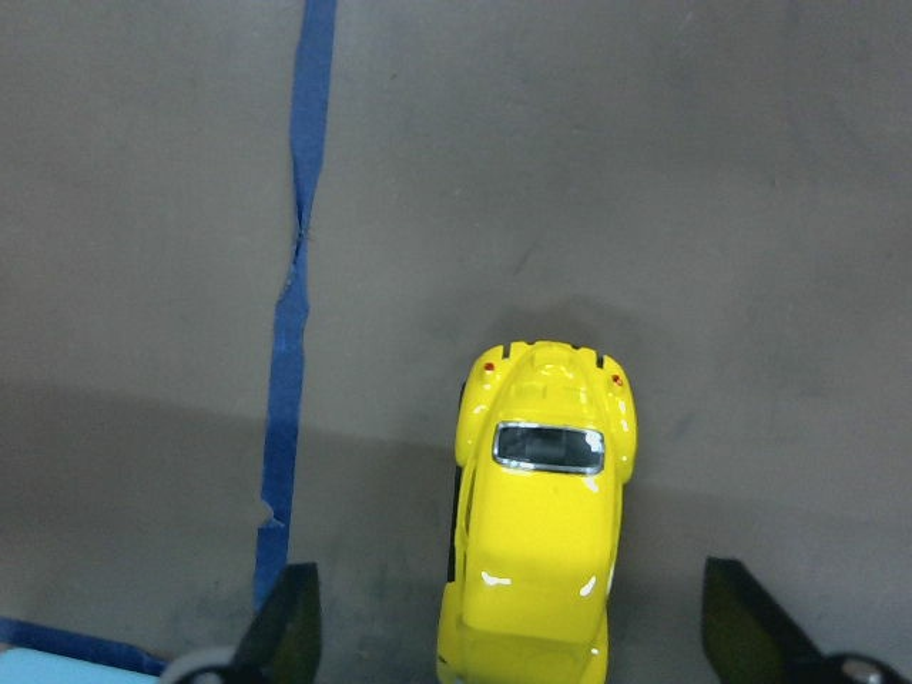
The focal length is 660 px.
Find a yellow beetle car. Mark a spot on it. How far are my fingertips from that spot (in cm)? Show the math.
Where the fingertips would meet: pixel (509, 585), depth ≈ 16.0 cm
Yellow beetle car: pixel (546, 431), depth ≈ 16.1 cm
Ahead = object depth − fingertip depth = 16.1 − 16.0 = 0.1 cm
Right of the fingertips ≈ 0.9 cm
Down from the fingertips ≈ -3.7 cm
Distance = √(ahead² + right² + down²) = √(0.1² + 0.9² + (-3.7)²) = 3.8 cm
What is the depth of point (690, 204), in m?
0.174
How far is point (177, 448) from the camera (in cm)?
20.3
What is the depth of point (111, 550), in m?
0.213
